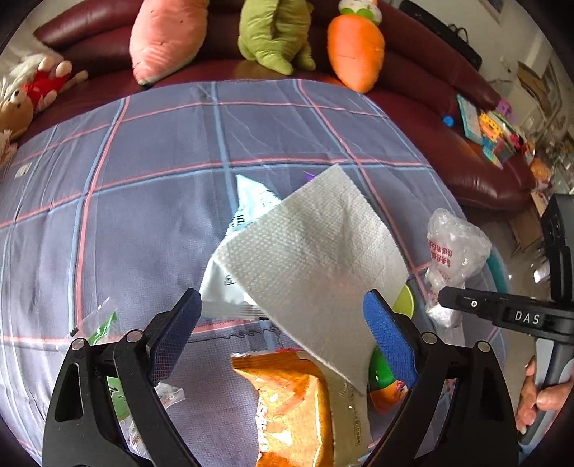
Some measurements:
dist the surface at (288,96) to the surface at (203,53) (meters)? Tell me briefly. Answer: The estimated distance from the surface at (203,53) to the surface at (288,96) is 0.499 meters.
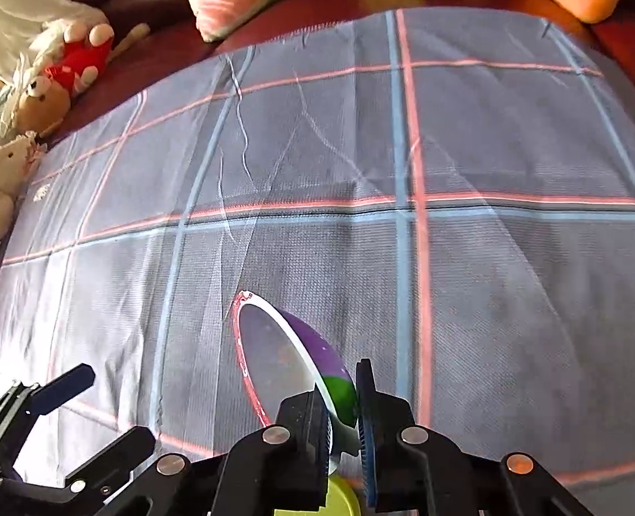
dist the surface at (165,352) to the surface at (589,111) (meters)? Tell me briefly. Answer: The estimated distance from the surface at (589,111) to the surface at (165,352) is 0.373 meters.
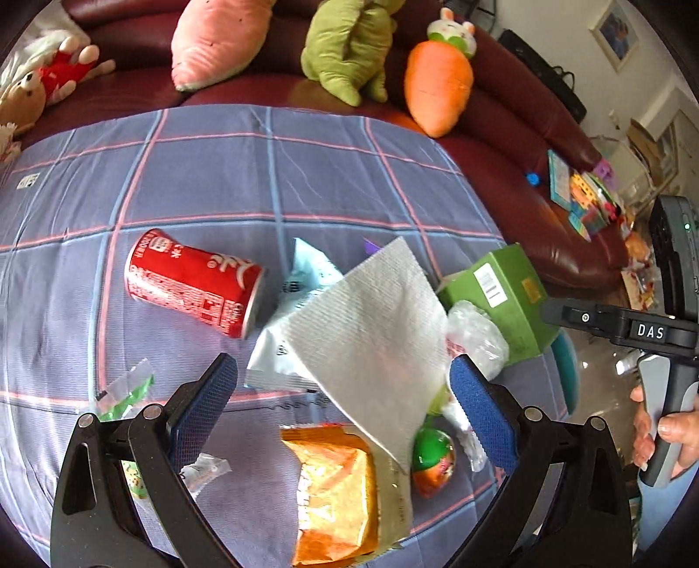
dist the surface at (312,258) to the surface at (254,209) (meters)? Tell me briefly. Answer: The estimated distance from the surface at (254,209) to the surface at (312,258) is 0.103 meters.
